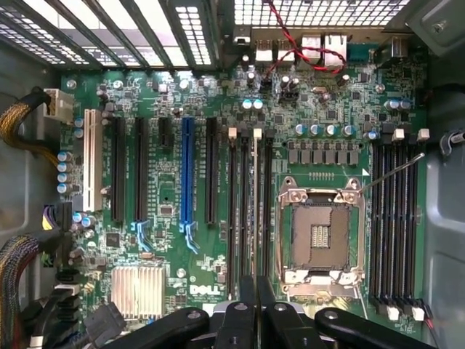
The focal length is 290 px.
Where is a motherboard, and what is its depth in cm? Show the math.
Pixel: (204, 181)
Edge pixels: (60, 184), (424, 194)
Span in the image = √((424 - 60)² + (194 - 184)²) = 364 px
True span ≈ 31.7 cm
Distance from the camera = focal length · true span / span in the image = 290 · 31.7 / 364 = 25.3 cm
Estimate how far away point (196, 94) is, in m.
0.252
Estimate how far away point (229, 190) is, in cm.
25.1
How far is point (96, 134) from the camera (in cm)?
24.2
